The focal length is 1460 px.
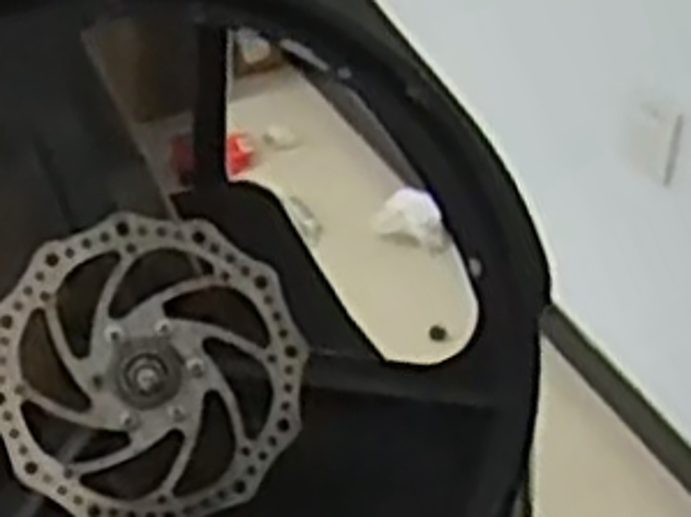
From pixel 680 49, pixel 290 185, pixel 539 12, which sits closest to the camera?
pixel 680 49

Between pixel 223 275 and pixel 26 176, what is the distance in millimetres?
126

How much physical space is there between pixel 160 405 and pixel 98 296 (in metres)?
0.060

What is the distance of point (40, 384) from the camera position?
0.692m

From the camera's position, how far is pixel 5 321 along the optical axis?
69.2cm

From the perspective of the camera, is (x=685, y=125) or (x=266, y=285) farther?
(x=685, y=125)

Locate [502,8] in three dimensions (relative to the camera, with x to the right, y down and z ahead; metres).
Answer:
(0.166, -0.264, 1.566)

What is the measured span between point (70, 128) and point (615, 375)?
0.945 meters

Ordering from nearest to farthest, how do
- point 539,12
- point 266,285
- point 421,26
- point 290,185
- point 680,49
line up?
point 266,285 → point 680,49 → point 539,12 → point 421,26 → point 290,185

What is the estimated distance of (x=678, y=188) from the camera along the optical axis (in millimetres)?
1394

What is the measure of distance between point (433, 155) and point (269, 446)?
17.7cm

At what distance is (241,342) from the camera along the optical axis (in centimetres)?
70.5

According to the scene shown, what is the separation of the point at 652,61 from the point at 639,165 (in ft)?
0.360

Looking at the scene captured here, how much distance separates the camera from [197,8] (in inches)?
29.29

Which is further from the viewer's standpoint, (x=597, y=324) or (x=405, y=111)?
(x=597, y=324)

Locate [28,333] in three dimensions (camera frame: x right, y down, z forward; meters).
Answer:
(-0.152, 0.036, 0.693)

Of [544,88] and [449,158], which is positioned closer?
[449,158]

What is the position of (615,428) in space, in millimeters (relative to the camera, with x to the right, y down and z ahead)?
(292, 183, 1574)

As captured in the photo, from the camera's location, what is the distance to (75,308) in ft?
2.280

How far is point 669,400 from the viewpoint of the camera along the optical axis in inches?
59.10

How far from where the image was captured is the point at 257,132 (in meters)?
2.011

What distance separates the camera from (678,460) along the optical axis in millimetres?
1507

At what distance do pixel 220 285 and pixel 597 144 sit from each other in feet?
2.779
